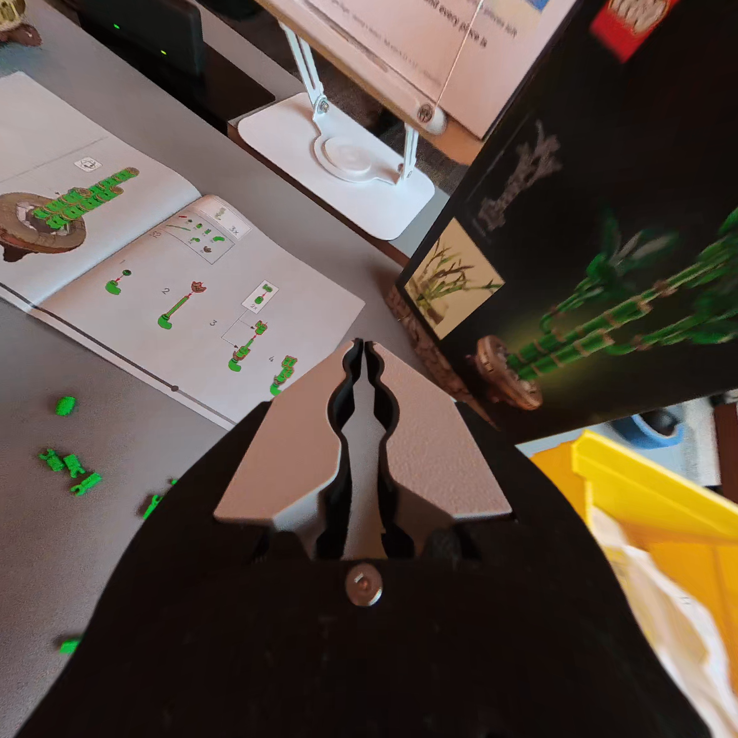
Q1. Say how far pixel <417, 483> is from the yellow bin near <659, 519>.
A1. 0.331 meters

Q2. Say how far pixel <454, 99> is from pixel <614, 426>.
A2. 0.386 meters

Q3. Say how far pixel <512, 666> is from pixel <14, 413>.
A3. 0.287 meters

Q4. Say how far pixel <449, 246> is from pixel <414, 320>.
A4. 0.082 meters

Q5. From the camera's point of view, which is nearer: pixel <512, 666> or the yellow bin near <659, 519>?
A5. Pixel <512, 666>

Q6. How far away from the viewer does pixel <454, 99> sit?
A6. 0.234 meters

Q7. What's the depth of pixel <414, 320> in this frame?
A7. 0.309 meters

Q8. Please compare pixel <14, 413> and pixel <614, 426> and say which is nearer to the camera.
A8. Pixel <14, 413>

